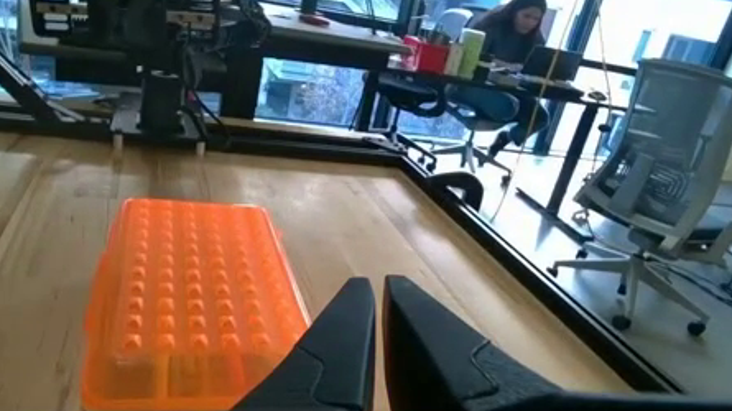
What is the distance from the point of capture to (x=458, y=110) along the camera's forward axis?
2956 millimetres

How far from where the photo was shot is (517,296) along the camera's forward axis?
1.760ft

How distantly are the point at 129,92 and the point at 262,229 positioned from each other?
48.4 cm

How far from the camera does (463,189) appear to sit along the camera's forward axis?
75.3 centimetres

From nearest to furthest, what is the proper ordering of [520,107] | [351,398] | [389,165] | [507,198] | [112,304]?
[351,398], [112,304], [389,165], [520,107], [507,198]

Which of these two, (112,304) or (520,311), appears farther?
(520,311)

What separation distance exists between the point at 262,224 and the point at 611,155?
221.0 cm

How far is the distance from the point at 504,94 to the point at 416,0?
3.162 feet

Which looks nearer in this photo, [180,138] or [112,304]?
[112,304]

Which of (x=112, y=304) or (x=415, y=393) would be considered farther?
(x=112, y=304)

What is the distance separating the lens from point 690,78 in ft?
6.549

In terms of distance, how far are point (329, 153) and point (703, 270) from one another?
301.8cm

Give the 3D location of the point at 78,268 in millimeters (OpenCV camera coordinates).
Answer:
(-231, 51, 409)

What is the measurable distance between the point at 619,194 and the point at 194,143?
2005 millimetres

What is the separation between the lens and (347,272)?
505mm

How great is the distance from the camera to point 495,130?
299.7 centimetres

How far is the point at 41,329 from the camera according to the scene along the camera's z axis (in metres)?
0.336

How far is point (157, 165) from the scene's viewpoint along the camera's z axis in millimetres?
637

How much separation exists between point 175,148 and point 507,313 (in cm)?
47.0

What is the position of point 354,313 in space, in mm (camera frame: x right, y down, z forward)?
(-2, 17, 87)

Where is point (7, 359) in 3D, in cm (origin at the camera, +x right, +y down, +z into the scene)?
(-22.0, 9.4, 30.7)

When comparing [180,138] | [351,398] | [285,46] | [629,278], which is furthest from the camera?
[629,278]

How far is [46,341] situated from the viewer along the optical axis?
32.8 cm
